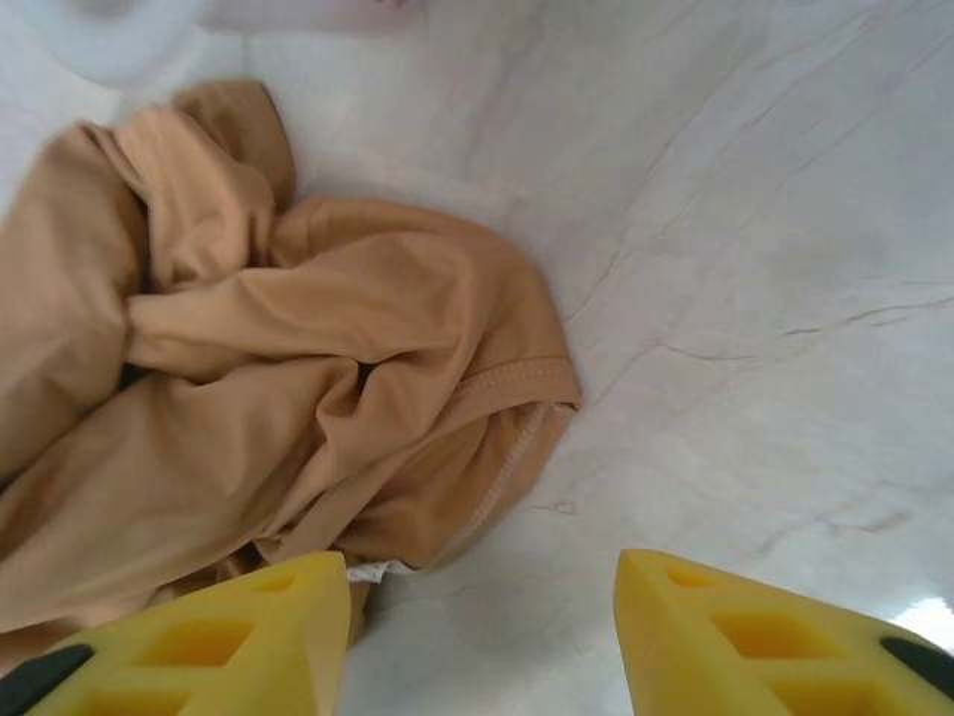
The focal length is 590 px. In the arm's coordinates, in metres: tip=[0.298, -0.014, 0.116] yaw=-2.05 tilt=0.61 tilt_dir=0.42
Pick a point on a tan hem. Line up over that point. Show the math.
Tan hem: at (492, 419)
Where the gripper would land: (640, 441)
Error right in the image ≈ -0.047 m
Error up in the image ≈ 0.005 m
Image right, in the arm's axes = (cos(yaw), sin(yaw)) = (cos(-2.05), sin(-2.05)) = (-0.461, -0.887)
Image up, in the arm's axes = (-sin(yaw), cos(yaw)) = (0.887, -0.461)
Move = error right · image right + error up · image up = -0.047 · (-0.461, -0.887) + 0.005 · (0.887, -0.461) = (0.026, 0.039) m
Target = tip + move = (0.298, -0.014) + (0.026, 0.039) = (0.324, 0.025) m
Length of the move = √(0.026² + 0.039²) = 0.047 m
Lined up before the move (within 0.02 m)? 0.047 ≥ 0.02, so no
